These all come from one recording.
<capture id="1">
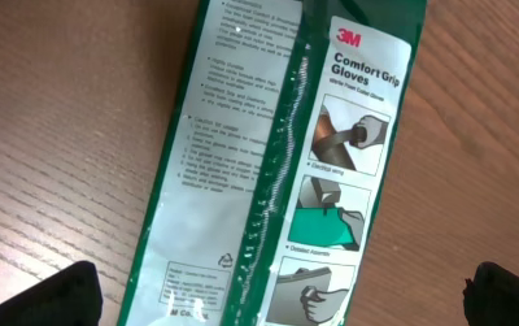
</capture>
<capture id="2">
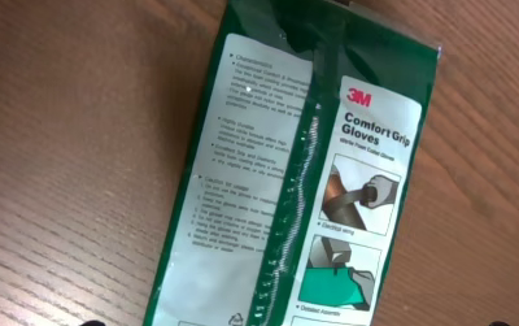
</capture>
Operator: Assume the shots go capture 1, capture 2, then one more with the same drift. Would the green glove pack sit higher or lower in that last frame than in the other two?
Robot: lower
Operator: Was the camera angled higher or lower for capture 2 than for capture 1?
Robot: higher
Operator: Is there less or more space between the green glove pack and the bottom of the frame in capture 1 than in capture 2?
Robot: more
